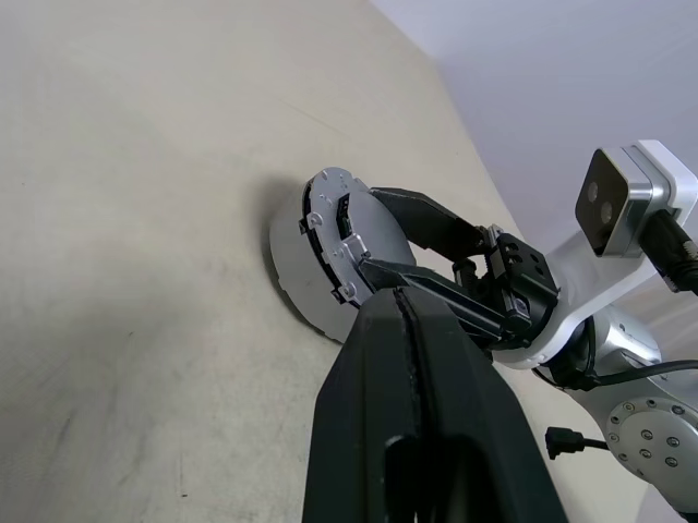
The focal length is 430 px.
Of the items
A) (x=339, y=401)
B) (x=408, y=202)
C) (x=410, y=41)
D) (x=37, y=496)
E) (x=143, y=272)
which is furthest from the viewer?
(x=410, y=41)

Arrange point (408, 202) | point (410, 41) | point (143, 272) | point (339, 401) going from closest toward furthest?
point (339, 401), point (143, 272), point (408, 202), point (410, 41)

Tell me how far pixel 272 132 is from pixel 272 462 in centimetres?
18.9

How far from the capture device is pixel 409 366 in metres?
0.068

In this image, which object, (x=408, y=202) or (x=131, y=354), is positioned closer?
(x=131, y=354)

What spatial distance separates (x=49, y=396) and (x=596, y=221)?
0.691ft

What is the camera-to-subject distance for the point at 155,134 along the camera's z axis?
0.642ft

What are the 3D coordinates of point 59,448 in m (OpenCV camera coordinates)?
(-0.081, 0.051, 0.120)

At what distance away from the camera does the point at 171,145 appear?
7.87 inches

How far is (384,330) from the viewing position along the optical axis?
0.074 metres

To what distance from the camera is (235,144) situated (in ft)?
0.766

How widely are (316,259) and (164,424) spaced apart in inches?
3.34

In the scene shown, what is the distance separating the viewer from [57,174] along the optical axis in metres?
0.156

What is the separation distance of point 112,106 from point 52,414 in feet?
0.430

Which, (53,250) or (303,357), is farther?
(303,357)

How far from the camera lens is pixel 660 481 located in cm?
23.6

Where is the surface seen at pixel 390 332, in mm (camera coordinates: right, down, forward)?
(7, 12, 74)

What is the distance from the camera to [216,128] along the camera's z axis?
22.9 cm

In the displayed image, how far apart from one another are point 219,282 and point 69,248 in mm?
58

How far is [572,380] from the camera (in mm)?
239

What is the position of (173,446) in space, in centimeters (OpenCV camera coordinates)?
(-5.8, 6.1, 14.4)

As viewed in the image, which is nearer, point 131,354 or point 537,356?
point 131,354
